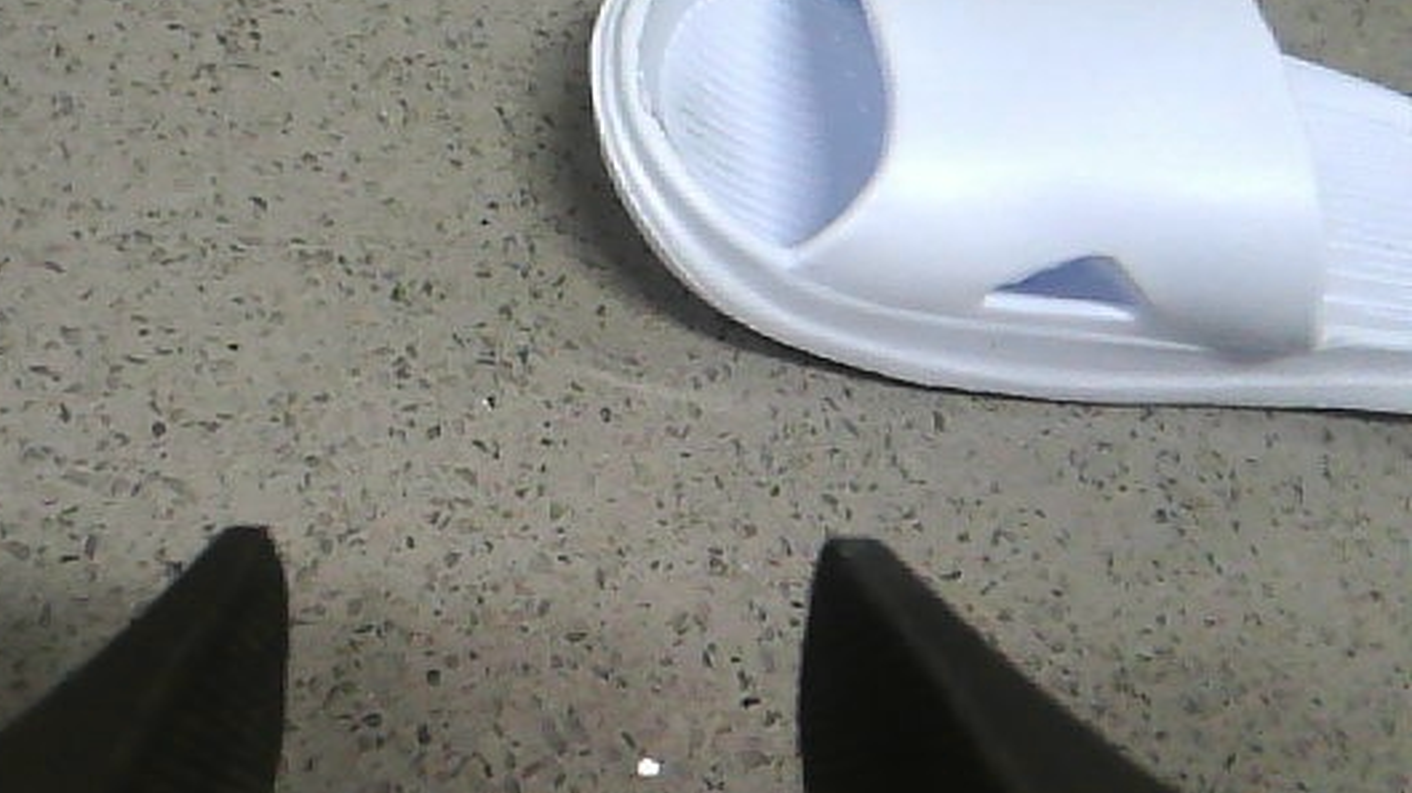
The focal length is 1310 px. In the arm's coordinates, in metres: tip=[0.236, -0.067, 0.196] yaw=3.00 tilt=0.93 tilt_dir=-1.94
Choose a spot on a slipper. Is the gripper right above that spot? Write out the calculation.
Slipper: at (994, 164)
Spot straight below the gripper: (353, 778)
Gap right in the image ≈ 0.093 m
Gap up in the image ≈ 0.099 m
Image right, in the arm's axes = (cos(yaw), sin(yaw)) = (cos(3.00), sin(3.00)) = (-0.990, 0.141)
Image up, in the arm's axes = (-sin(yaw), cos(yaw)) = (-0.141, -0.990)
Move = gap right · image right + gap up · image up = 0.093 · (-0.990, 0.141) + 0.099 · (-0.141, -0.990) = (-0.106, -0.085) m
Goal = tip + move = (0.236, -0.067) + (-0.106, -0.085) = (0.130, -0.152) m
Length of the move = √((-0.106)² + (-0.085)²) = 0.136 m
Lined up (within 0.02 m)? 0.136 ≥ 0.02, so no
